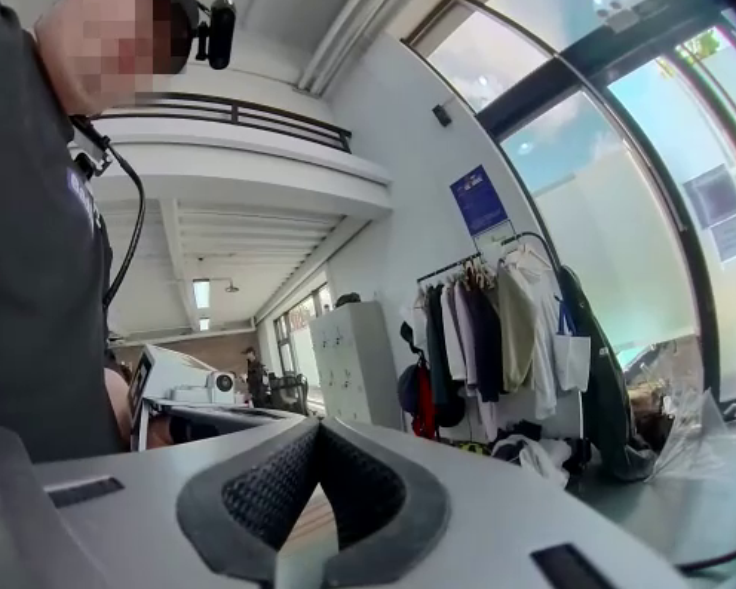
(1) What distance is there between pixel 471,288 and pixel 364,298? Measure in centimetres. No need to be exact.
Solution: They're about 142 cm apart.
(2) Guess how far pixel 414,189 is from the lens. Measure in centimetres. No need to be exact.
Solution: The depth is 203 cm.
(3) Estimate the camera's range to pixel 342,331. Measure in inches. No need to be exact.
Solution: 88 in, roughly.
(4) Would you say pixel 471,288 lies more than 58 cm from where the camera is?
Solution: Yep
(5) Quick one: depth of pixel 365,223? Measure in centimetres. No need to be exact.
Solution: 250 cm from the camera.
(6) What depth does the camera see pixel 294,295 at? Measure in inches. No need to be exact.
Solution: Approximately 164 in.
